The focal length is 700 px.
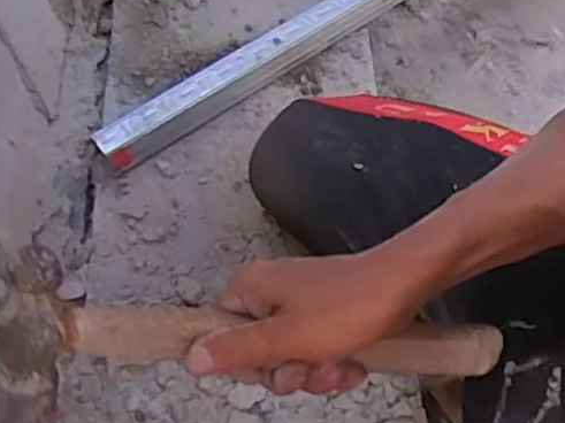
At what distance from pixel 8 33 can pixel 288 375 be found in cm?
40.0

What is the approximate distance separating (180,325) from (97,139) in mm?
334

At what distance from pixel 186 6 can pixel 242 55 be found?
117 mm

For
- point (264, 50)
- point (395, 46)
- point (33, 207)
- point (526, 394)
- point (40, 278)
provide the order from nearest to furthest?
1. point (40, 278)
2. point (526, 394)
3. point (33, 207)
4. point (264, 50)
5. point (395, 46)

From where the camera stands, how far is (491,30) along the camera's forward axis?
0.954 metres

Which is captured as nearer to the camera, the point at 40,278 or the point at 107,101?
the point at 40,278

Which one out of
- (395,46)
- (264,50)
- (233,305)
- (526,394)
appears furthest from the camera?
(395,46)

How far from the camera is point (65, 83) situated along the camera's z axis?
722 mm

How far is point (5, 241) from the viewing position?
58.1cm

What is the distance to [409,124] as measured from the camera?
538 mm

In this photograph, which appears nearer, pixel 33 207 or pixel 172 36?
pixel 33 207

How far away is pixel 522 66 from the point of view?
2.999 ft

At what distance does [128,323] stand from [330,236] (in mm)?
211

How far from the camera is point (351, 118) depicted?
1.851 ft

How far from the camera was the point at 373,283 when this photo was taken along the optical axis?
0.378 metres

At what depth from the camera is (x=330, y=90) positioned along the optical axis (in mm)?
759

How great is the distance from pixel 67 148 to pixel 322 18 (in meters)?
0.297

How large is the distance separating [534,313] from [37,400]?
332 mm

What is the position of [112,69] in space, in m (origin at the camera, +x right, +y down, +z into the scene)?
(-0.182, -0.152, 0.759)

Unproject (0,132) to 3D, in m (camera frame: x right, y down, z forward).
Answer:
(-0.226, -0.063, 0.573)

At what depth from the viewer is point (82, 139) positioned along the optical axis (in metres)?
0.722

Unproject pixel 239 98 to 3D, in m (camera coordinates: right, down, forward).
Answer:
(-0.044, -0.118, 0.732)

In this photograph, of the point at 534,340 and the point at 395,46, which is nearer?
the point at 534,340
